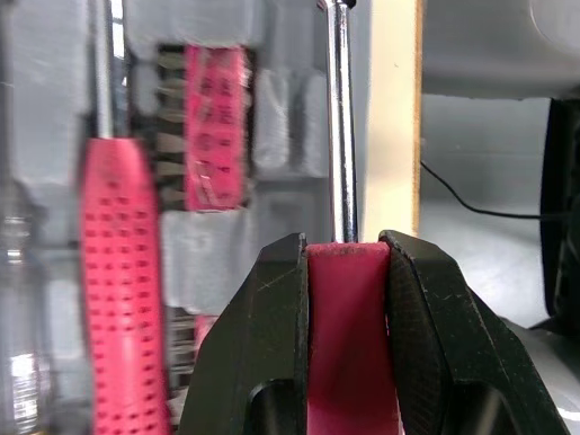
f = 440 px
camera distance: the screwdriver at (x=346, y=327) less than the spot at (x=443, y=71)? yes
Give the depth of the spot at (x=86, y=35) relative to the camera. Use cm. 12.5
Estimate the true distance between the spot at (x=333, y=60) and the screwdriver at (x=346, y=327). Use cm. 6.4
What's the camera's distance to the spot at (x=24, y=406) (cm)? 13.6
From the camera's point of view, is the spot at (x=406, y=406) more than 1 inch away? yes
